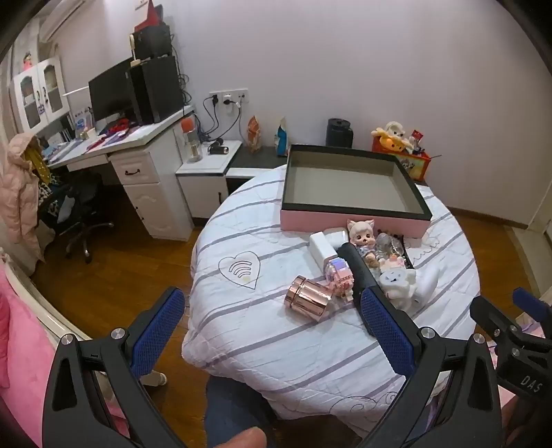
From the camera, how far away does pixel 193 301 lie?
12.37 inches

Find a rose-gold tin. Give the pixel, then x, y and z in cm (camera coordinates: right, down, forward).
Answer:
(308, 298), at (4.6, 8.8, 24.6)

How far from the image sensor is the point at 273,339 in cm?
24.3

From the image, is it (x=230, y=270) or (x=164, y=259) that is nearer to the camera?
(x=230, y=270)

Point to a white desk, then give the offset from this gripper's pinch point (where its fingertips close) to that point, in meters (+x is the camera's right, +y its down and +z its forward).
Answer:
[138, 152], offset (-0.632, -0.391, 0.701)

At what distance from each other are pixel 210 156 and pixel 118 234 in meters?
1.01

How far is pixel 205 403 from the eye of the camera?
0.67 m

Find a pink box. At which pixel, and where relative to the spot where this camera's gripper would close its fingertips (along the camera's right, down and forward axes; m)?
(322,222), offset (0.087, -0.042, 0.219)

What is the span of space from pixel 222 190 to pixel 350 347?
1059 millimetres

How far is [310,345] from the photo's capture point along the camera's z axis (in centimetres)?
23.4

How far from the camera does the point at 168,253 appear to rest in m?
1.25

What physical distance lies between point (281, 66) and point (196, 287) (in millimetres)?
1181

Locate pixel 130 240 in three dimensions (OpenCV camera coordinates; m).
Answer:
(-1.050, 0.106, 1.340)

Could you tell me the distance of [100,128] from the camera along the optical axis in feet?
3.95

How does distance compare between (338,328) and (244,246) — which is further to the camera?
(244,246)

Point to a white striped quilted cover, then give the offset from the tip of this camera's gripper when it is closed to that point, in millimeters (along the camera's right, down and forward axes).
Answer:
[276,345], offset (8, 114, 107)

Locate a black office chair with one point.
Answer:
(78, 214)

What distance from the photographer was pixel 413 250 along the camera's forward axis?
0.33 metres

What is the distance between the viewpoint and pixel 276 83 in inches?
40.00

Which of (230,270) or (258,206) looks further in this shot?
(258,206)

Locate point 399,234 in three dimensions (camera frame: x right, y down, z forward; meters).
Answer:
(0.240, 0.016, 0.344)

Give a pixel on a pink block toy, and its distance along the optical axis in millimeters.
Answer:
[340,276], 256 millimeters

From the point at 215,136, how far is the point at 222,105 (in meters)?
0.23
